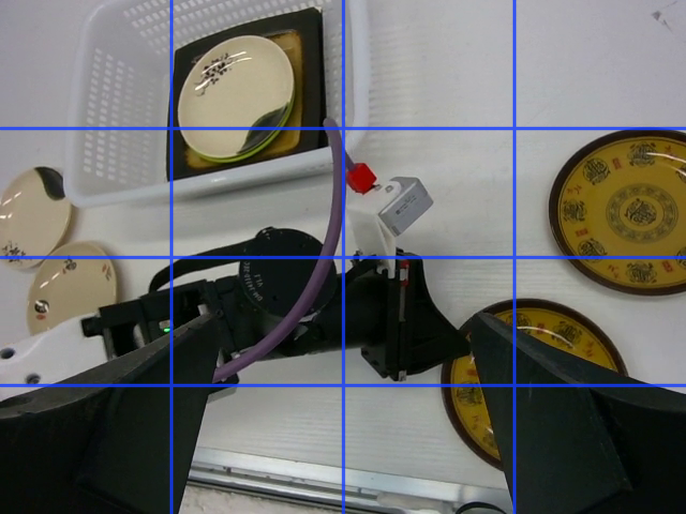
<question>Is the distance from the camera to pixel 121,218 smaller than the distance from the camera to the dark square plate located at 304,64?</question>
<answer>No</answer>
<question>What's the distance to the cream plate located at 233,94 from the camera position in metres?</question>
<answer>0.488 metres</answer>
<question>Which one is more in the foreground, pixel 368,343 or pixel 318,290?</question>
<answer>Pixel 318,290</answer>
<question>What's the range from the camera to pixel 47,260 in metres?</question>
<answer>0.563 metres</answer>
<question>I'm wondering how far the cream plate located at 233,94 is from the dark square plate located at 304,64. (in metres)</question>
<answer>0.092 metres</answer>
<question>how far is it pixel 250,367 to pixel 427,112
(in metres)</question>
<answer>0.336 metres</answer>
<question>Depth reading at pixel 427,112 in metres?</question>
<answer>0.453 metres</answer>
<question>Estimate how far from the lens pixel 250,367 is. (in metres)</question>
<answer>0.457 metres</answer>
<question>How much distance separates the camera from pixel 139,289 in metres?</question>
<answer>0.522 metres</answer>
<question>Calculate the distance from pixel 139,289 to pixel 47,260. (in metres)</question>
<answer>0.156 metres</answer>
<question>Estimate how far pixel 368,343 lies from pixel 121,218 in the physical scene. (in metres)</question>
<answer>0.405 metres</answer>
